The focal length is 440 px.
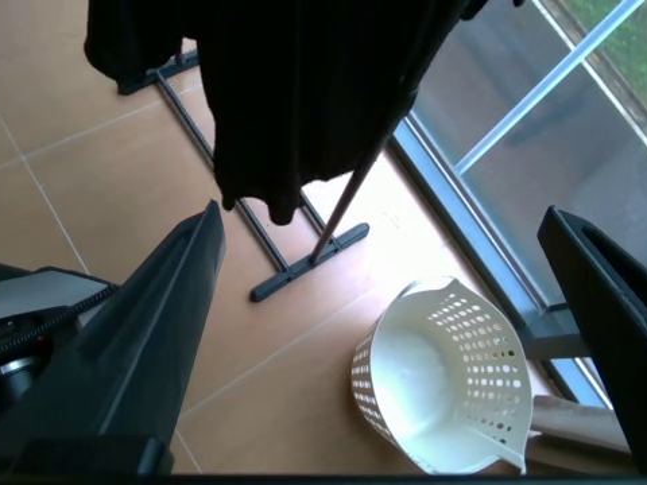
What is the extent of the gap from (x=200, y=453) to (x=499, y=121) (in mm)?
1142

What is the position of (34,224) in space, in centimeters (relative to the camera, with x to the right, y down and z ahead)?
(-73.6, -4.7, 114.5)

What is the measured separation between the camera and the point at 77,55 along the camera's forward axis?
52.03 inches

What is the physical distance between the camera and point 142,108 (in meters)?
1.315

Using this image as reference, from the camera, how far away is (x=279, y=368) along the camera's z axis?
45.44 inches

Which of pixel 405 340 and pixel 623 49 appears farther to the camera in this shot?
pixel 405 340

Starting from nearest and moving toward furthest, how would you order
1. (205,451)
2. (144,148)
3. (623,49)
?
(623,49), (205,451), (144,148)

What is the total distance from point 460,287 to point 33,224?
1.072 metres

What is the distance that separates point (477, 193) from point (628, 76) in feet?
1.847

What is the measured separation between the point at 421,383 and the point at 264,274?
0.531 metres

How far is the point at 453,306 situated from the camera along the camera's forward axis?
105.6 centimetres

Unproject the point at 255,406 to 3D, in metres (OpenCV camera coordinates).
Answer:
(-0.170, 0.416, 1.114)

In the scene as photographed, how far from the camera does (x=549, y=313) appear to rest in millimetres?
1258

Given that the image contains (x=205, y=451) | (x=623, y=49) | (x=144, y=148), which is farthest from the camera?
(x=144, y=148)

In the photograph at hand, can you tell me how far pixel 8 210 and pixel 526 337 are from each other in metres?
1.412

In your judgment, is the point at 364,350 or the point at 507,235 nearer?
the point at 364,350

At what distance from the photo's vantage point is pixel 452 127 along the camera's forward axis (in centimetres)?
131.1

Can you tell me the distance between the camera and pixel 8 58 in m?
1.270

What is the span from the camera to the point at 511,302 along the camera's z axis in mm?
1266

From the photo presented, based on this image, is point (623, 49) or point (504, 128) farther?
point (504, 128)

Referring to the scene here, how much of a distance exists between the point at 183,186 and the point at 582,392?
129.9 cm

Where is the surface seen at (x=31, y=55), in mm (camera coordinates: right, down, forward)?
(-838, -538, 1287)

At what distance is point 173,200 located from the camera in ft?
4.086
